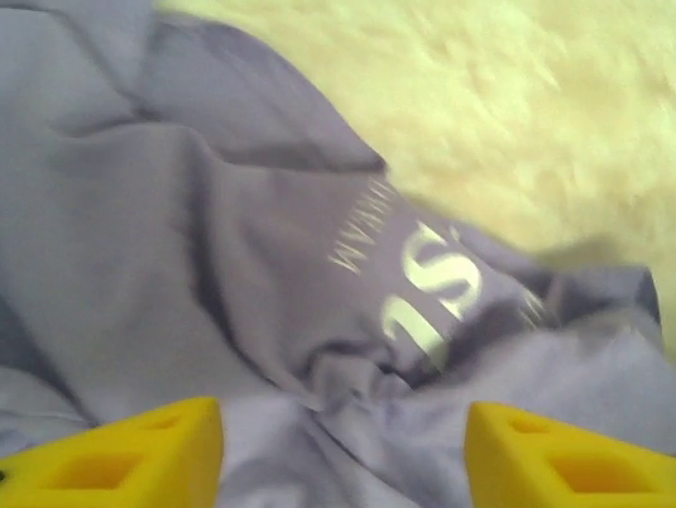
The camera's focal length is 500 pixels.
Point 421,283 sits 7.1 inches from the camera.
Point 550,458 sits 2.8 inches from the camera.
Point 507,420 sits 3.2 inches from the camera.
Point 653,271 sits 10.9 inches from the camera.
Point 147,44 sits 8.8 inches from the camera.
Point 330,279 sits 7.2 inches from the camera.
